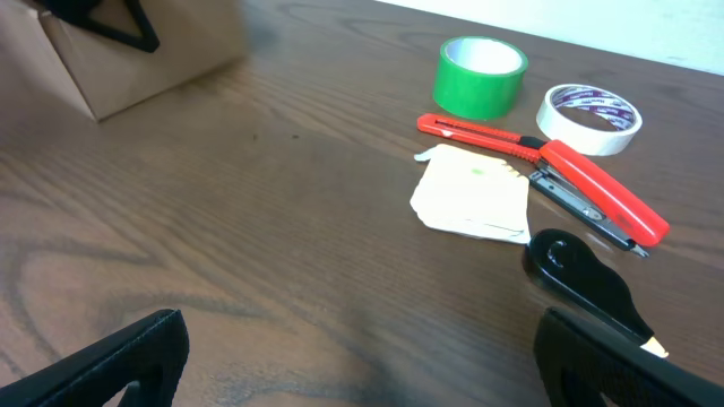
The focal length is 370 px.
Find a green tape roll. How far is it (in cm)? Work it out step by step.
Pixel: (473, 91)
Opposite edges: (438, 71), (519, 84)
Apparent size = √((519 − 438)² + (84 − 71)²) = 82 px
Real size ≈ 8.0 cm
Distance from the camera = focal length × real size / apparent size = 370 × 8.0 / 82 = 36.1 cm
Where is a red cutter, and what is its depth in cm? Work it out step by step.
Pixel: (569, 179)
Opposite edges: (469, 123), (662, 237)
Apparent size = √((662 − 469)² + (237 − 123)²) = 224 px
Real size ≈ 17.8 cm
Distance from the camera = focal length × real size / apparent size = 370 × 17.8 / 224 = 29.4 cm
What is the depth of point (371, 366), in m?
0.211
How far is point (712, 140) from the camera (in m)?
0.369
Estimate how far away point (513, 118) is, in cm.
38.4
